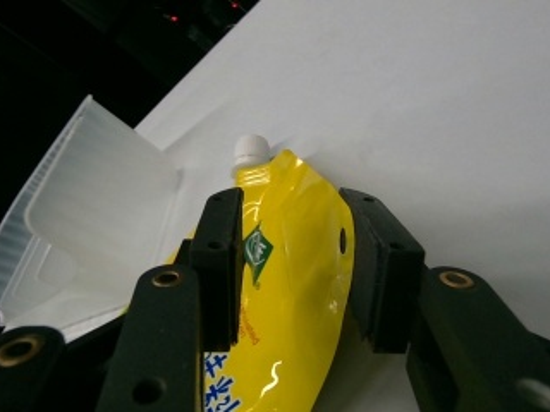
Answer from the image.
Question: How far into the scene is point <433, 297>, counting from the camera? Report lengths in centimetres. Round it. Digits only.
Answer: 7

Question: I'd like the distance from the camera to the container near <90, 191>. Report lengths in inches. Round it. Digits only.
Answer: 9

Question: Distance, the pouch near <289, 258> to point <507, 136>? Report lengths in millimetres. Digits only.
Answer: 81

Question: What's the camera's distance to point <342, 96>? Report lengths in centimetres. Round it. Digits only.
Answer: 20

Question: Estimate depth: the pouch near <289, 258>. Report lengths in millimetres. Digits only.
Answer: 104

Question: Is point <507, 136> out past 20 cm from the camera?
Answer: No.

